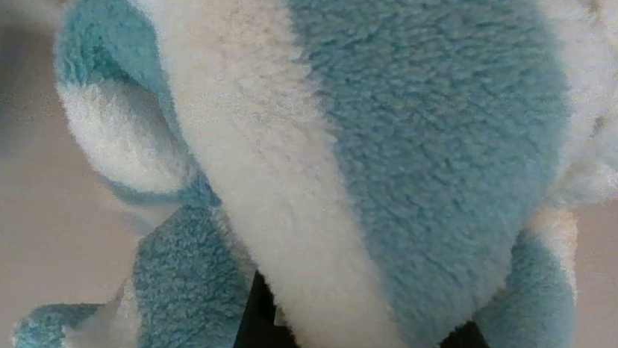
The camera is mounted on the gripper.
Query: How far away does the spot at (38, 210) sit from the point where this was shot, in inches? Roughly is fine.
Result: It's about 14 inches away.
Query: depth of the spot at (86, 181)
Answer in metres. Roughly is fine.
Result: 0.39 metres from the camera.
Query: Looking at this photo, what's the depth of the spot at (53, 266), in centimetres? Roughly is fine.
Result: The depth is 35 centimetres.
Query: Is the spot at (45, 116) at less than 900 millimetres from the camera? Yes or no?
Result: Yes.
